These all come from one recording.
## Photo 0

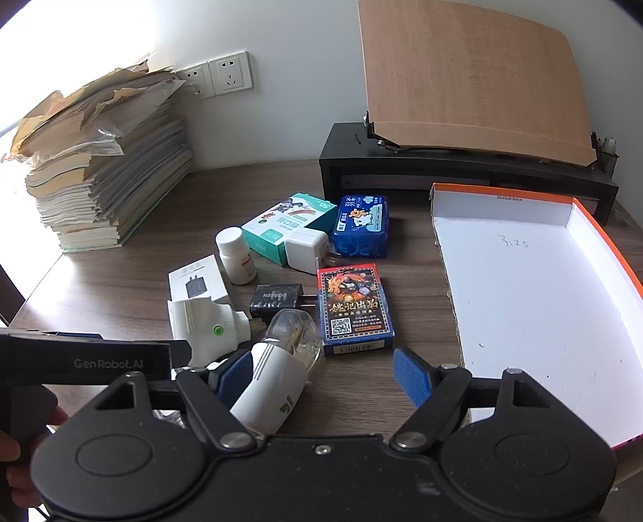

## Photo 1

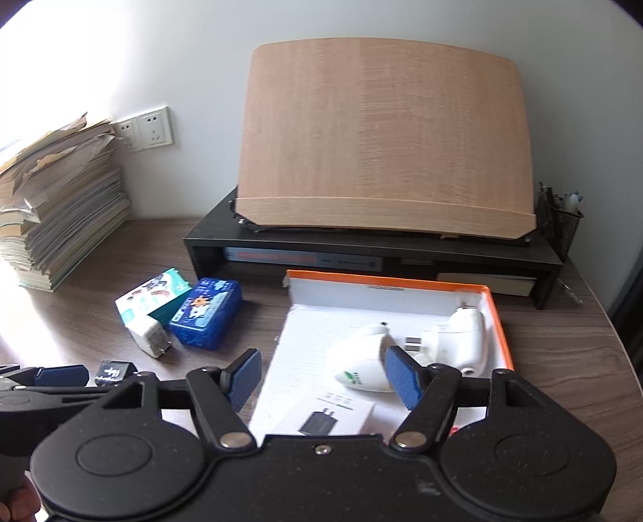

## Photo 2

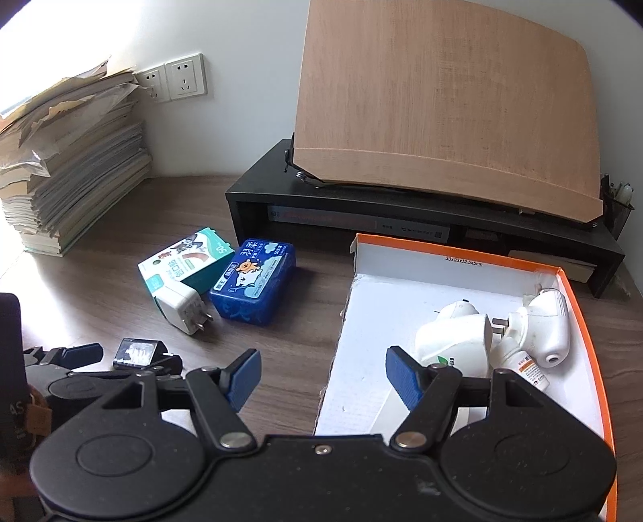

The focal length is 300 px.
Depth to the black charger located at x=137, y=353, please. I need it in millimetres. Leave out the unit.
224
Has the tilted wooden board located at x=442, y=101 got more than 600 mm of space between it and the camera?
no
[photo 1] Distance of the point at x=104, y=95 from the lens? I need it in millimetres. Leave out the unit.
440
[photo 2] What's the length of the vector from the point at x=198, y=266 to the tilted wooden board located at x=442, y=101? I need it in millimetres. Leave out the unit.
318
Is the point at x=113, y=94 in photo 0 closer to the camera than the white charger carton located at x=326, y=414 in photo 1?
no
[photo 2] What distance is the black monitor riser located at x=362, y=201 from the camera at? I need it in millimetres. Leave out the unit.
283
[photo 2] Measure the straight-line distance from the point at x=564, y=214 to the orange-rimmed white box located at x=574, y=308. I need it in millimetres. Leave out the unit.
116
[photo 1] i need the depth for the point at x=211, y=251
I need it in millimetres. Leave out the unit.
411
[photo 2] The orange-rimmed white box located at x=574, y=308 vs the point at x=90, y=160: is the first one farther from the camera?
no
